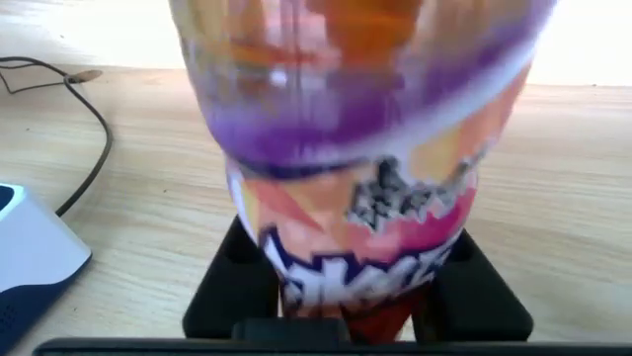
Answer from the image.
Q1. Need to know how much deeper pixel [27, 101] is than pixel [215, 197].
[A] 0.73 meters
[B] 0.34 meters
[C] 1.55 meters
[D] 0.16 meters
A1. [D] 0.16 meters

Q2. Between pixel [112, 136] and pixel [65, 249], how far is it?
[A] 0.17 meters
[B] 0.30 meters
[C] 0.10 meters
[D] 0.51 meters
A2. [A] 0.17 meters

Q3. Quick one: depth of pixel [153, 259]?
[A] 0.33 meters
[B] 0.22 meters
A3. [B] 0.22 meters

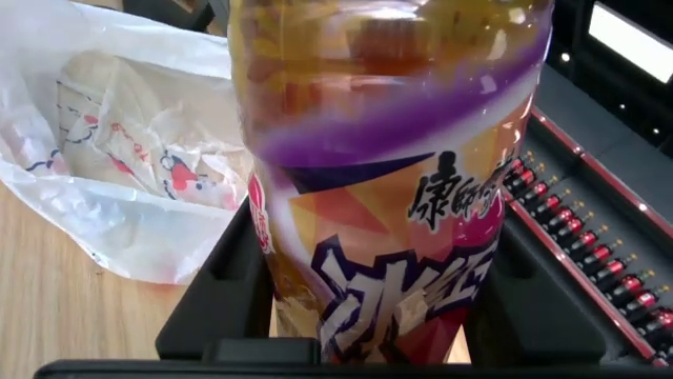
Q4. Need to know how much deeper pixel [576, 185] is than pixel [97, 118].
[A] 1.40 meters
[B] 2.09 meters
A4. [A] 1.40 meters

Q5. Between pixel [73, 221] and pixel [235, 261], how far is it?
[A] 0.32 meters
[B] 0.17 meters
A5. [B] 0.17 meters

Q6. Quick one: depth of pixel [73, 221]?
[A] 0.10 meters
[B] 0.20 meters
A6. [B] 0.20 meters

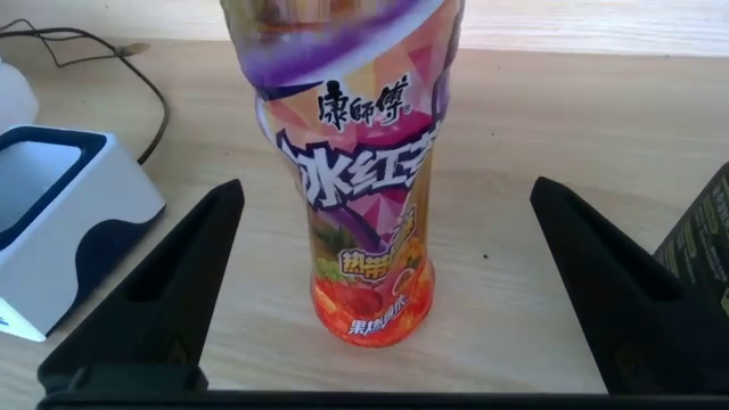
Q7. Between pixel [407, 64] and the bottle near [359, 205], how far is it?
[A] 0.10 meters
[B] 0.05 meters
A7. [B] 0.05 meters

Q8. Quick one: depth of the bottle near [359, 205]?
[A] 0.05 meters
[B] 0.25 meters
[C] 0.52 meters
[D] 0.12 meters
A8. [D] 0.12 meters

